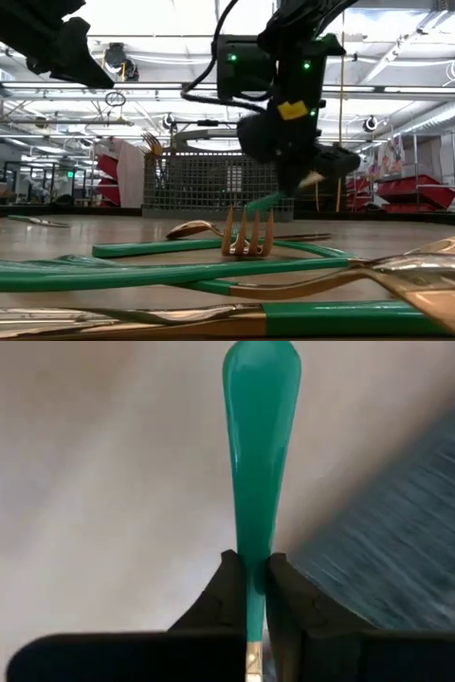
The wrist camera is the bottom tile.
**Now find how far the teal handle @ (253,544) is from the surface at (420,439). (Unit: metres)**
Around 0.176 metres, point to point.

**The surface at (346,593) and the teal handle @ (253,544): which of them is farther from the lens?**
Probably the surface at (346,593).

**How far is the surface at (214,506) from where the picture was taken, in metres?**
About 0.164 metres.

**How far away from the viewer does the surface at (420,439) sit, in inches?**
It's roughly 8.1 inches from the lens.

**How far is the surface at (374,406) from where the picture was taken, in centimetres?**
18.2 centimetres from the camera.

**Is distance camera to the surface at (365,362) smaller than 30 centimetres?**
Yes

